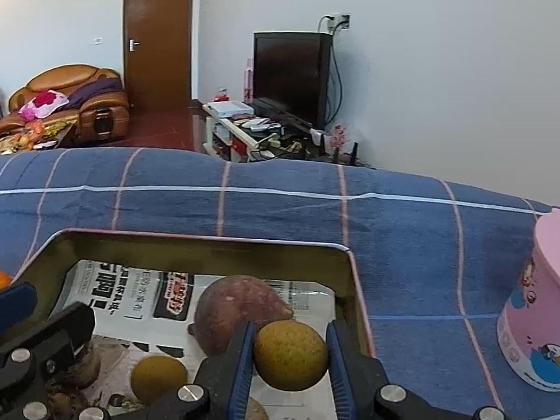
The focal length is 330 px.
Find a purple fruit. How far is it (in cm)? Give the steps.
Pixel: (234, 299)
Opposite edges: (192, 330), (273, 289)
Size in the image = √((273 − 192)² + (330 − 289)²) = 91 px
Actual size ≈ 4.6 cm
Distance = focal length × actual size / size in the image = 330 × 4.6 / 91 = 16.7 cm
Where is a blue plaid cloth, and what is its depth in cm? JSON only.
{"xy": [441, 253], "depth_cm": 22.7}
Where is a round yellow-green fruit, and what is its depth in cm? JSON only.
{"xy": [290, 358], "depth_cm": 10.4}
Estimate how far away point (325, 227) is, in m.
0.233
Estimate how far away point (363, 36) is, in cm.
119.8
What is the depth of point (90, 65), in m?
3.044
